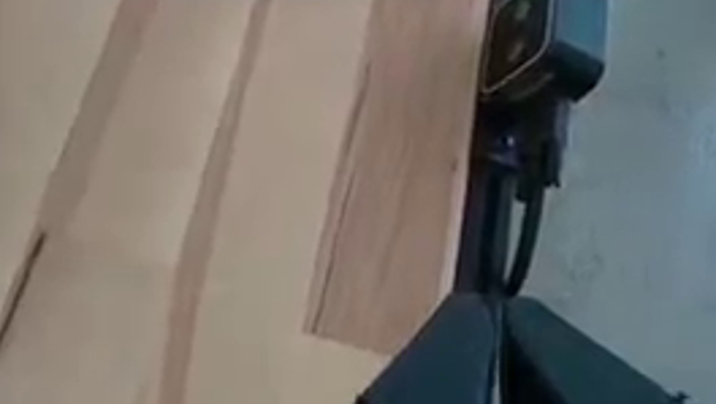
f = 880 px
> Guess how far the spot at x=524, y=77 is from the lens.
12.6 inches
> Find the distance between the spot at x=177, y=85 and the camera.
12.0 inches
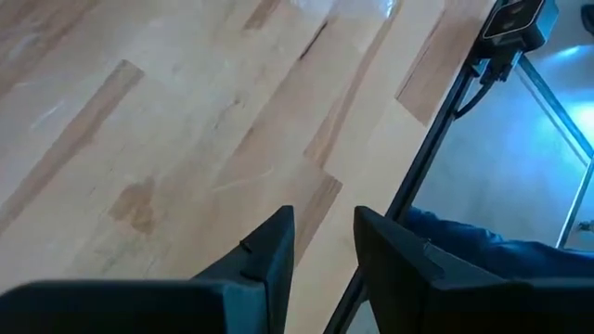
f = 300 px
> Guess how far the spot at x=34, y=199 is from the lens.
6.5 inches
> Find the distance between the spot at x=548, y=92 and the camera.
65.5 inches
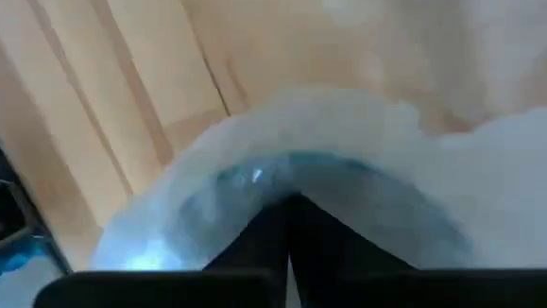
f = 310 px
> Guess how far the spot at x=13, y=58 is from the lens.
8.0 inches
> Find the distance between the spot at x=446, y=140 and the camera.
6.2 inches
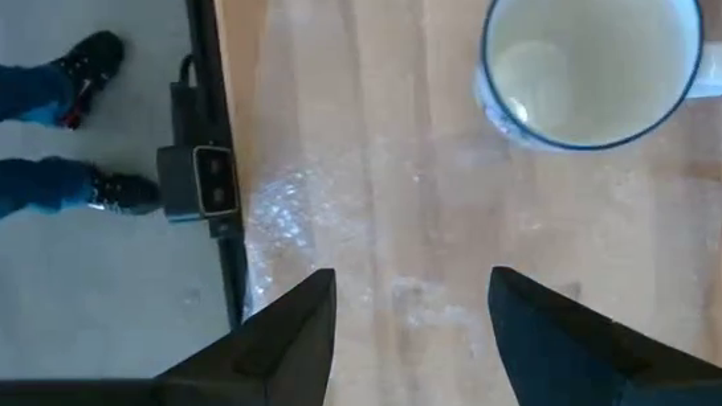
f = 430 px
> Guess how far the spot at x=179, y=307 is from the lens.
45.7 inches
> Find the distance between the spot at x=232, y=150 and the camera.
12.0 inches
